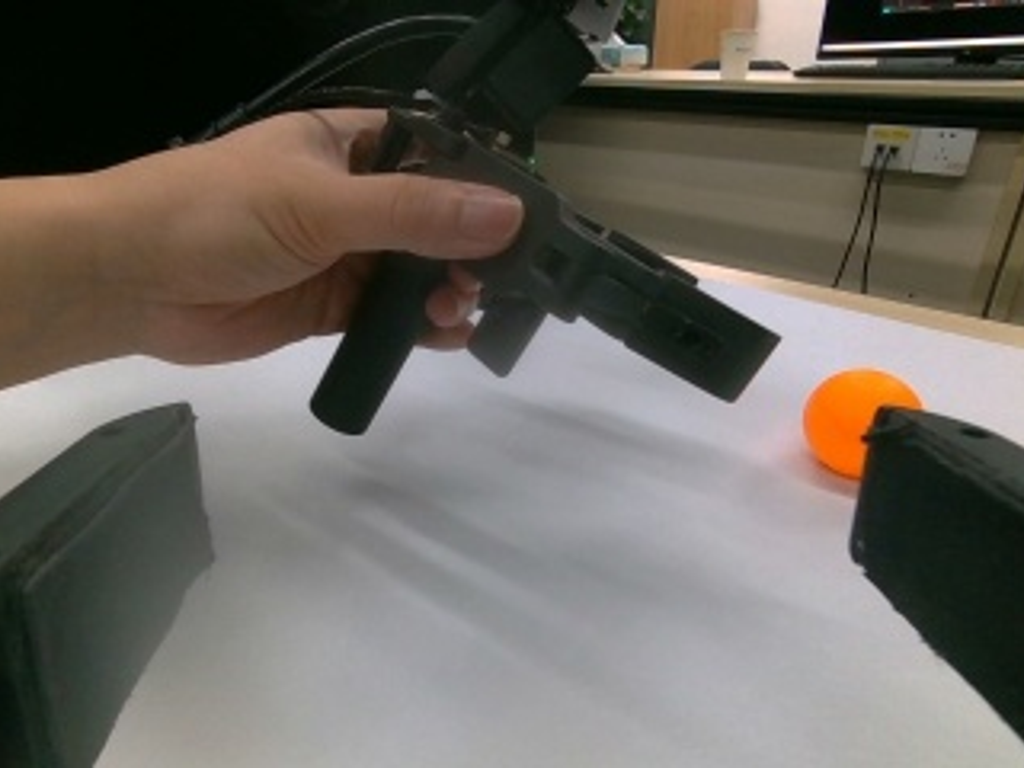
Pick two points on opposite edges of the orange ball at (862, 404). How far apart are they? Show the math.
Actual size ≈ 3.8 cm
Edge pixels: (816, 456), (889, 375)
Apparent size = √((889 − 816)² + (456 − 375)²) = 109 px
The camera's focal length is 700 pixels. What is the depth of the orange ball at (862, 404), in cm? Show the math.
Distance = focal length × actual size ÷ apparent size = 700 × 3.8 ÷ 109 = 24.4 cm
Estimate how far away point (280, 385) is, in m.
0.340
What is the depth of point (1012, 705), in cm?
7.1
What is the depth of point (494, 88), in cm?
20.5
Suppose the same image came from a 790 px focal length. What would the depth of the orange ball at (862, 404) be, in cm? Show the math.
Distance = focal length × actual size ÷ apparent size = 790 × 3.8 ÷ 109 = 27.5 cm
